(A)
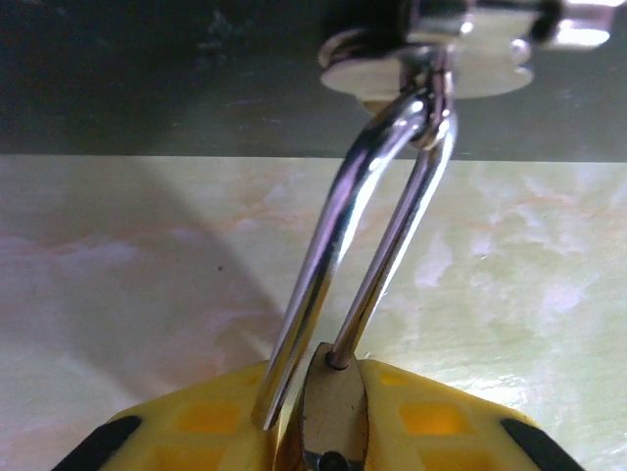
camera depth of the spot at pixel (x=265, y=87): 2.4 inches
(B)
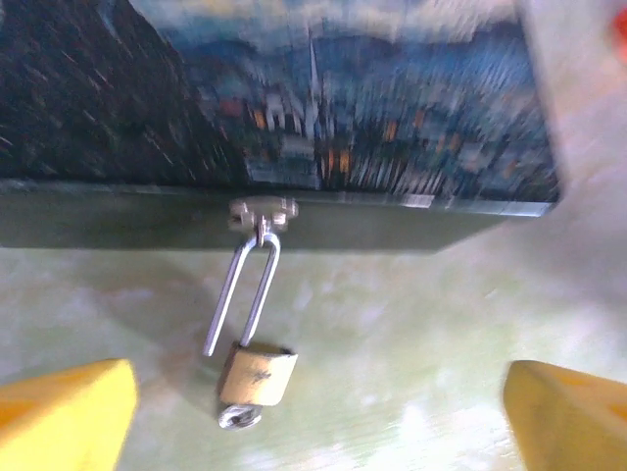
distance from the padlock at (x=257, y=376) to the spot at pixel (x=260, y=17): 5.7 inches
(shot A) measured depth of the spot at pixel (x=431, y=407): 2.8 inches
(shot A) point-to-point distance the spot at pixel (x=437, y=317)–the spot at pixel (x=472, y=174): 1.5 inches
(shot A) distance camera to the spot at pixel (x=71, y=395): 3.6 inches
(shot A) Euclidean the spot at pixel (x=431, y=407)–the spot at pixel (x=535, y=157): 2.8 inches
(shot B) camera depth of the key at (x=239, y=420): 7.0 inches
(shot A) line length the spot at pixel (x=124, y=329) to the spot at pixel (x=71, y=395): 0.8 inches
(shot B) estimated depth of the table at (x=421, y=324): 8.6 inches
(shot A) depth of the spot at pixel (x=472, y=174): 4.1 inches
